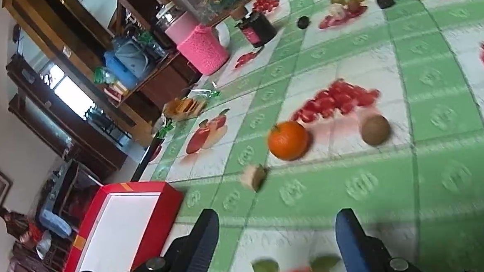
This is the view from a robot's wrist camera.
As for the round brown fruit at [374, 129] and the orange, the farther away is the orange.
